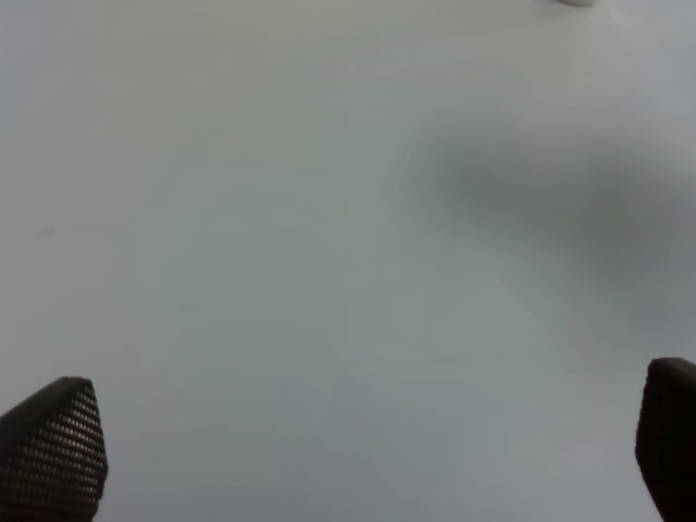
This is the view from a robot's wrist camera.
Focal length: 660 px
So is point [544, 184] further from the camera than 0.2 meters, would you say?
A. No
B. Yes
B.

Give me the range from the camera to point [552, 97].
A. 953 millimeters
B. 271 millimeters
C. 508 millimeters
C.

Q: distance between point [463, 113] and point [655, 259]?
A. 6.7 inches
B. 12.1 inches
A.

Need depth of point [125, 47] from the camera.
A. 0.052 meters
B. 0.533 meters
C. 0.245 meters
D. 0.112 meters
B.

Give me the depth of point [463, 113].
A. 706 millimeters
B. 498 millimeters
B.

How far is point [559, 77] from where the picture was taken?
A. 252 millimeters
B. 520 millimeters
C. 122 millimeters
B.

